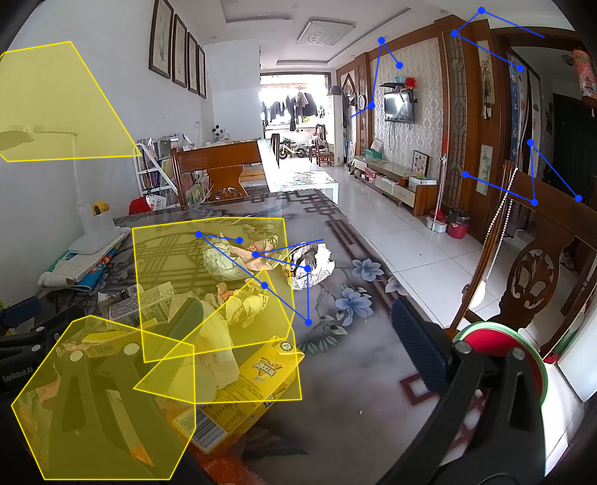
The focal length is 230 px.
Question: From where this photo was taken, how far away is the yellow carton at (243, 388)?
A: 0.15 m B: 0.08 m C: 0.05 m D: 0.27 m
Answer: A: 0.15 m

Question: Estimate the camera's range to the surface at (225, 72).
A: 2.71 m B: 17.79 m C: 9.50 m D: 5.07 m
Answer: A: 2.71 m

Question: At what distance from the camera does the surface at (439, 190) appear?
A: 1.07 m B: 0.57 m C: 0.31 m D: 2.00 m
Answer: D: 2.00 m

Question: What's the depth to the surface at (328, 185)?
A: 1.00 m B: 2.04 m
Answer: B: 2.04 m

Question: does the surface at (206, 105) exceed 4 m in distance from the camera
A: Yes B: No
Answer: B: No

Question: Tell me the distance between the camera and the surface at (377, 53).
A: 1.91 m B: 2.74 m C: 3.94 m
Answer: B: 2.74 m

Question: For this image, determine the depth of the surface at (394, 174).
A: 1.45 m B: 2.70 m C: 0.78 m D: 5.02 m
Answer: B: 2.70 m

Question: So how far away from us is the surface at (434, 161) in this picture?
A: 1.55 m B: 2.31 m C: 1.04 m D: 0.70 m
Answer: B: 2.31 m

